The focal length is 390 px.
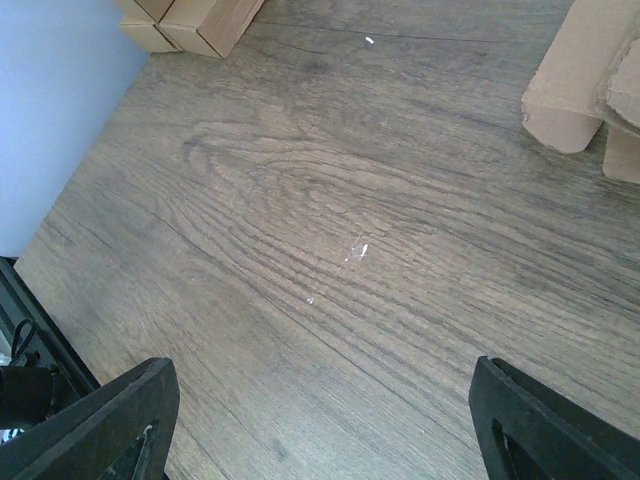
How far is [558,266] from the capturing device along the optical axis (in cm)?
26.1

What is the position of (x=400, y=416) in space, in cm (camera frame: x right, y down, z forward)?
(5.8, 12.5, 27.5)

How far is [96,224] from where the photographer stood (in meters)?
0.524

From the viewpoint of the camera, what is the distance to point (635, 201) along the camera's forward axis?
0.253m

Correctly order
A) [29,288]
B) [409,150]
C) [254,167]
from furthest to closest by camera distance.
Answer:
[29,288] → [254,167] → [409,150]

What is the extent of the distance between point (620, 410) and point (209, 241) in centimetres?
36.2

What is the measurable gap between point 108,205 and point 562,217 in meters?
0.522

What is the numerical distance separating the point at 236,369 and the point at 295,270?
10.3cm

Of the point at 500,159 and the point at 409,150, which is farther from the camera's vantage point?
the point at 409,150

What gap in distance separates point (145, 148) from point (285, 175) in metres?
0.250

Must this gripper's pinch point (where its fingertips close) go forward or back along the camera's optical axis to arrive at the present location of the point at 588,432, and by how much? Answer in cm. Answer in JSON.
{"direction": "back", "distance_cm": 3.5}

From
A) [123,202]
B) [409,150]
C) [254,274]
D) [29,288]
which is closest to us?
[409,150]

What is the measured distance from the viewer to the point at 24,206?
0.620 metres

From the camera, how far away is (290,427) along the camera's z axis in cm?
30.8

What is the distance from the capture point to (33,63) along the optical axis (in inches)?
22.07

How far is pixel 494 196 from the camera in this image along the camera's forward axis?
296 millimetres

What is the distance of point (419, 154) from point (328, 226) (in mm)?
101

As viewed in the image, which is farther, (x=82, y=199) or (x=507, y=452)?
(x=82, y=199)

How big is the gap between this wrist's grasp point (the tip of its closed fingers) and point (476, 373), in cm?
3.8

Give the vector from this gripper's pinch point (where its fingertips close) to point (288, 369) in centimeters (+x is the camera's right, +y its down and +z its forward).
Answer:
(-2.6, 7.4, 23.1)

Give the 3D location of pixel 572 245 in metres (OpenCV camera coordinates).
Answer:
(0.172, 0.004, 0.261)

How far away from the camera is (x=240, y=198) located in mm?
417

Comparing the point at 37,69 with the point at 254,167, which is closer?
the point at 254,167

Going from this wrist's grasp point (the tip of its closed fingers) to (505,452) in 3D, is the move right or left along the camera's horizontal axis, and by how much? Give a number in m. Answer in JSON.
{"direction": "right", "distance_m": 0.039}

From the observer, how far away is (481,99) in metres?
0.328

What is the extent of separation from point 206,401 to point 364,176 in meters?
0.250

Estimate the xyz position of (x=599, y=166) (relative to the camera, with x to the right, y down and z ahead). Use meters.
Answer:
(0.197, -0.051, 0.270)
